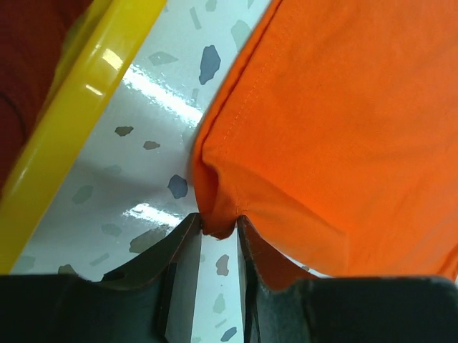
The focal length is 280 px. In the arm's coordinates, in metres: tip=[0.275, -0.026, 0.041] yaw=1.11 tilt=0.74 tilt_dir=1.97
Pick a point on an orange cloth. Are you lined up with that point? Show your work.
Orange cloth: pixel (326, 142)
Going straight down, the gripper lands at: (195, 201)
Offset right in the picture ≈ 0.115 m
Offset up in the picture ≈ 0.026 m
Picture right, in the arm's axes = (cos(yaw), sin(yaw)) = (cos(1.11), sin(1.11)) = (0.445, 0.896)
Picture up, in the arm's axes = (-sin(yaw), cos(yaw)) = (-0.896, 0.445)
Move = offset right × picture right + offset up × picture up = 0.115 × (0.445, 0.896) + 0.026 × (-0.896, 0.445) = (0.028, 0.115) m
Goal = tip + move = (0.275, -0.026) + (0.028, 0.115) = (0.303, 0.089) m
Length of the move = √(0.028² + 0.115²) = 0.118 m
Lined up (within 0.02 m)? 0.118 ≥ 0.02, so no
